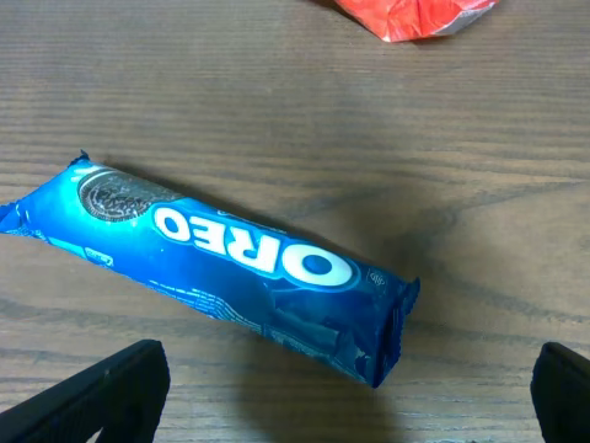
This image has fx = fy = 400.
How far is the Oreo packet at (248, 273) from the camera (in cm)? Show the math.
Real size ≈ 16.9 cm
Opposite edges: (40, 188), (400, 336)
Size in the image = √((400 − 40)² + (336 − 188)²) = 389 px
Distance from the camera = focal length × real size / size in the image = 400 × 16.9 / 389 = 17.4 cm
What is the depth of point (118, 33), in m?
0.26
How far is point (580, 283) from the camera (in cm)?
19.7
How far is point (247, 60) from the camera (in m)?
0.25
